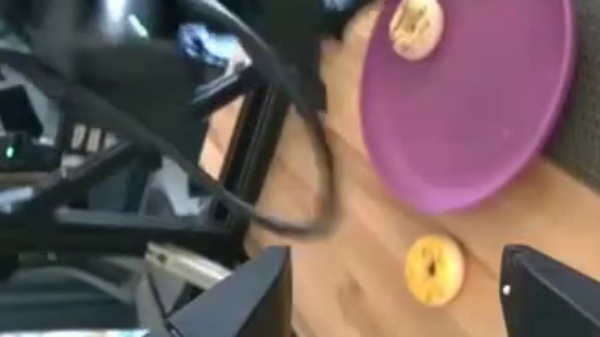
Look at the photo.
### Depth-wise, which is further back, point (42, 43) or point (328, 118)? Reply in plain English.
It's point (328, 118).

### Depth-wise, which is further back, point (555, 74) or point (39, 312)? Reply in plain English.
It's point (39, 312).

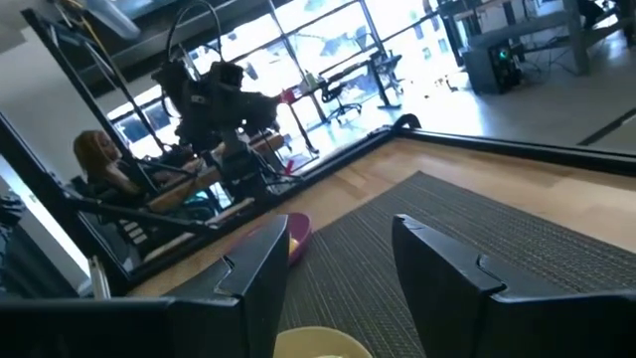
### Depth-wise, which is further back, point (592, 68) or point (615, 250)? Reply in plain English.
It's point (592, 68).

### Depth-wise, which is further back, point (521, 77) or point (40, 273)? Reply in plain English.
It's point (521, 77).

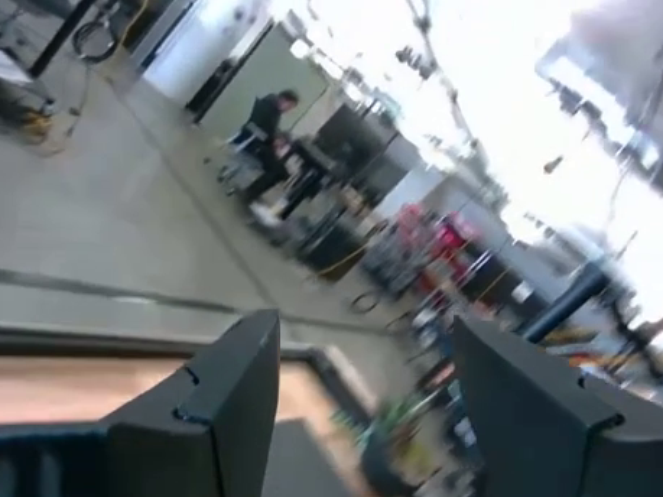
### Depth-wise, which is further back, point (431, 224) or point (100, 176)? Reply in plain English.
It's point (431, 224).

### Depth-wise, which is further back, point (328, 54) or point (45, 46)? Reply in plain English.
It's point (328, 54).

